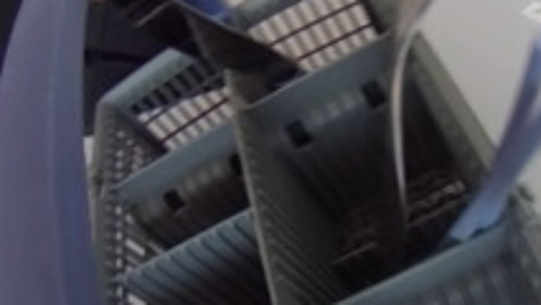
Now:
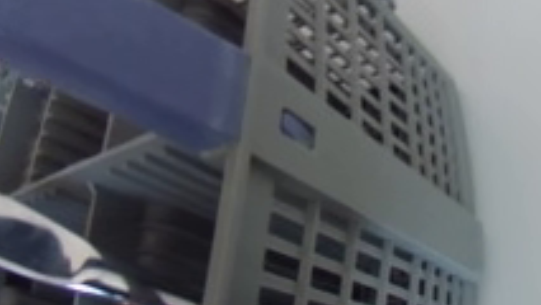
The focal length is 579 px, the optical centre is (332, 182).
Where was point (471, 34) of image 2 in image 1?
out of view
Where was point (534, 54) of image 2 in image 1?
out of view
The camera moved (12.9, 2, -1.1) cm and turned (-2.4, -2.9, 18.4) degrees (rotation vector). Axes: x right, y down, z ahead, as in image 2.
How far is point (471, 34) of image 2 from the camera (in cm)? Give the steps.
Same point in image 1: out of view, so can't triangulate
Depth ≈ 22.5 cm
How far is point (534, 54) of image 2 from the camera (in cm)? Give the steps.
Same point in image 1: out of view, so can't triangulate
Depth ≈ 20.4 cm
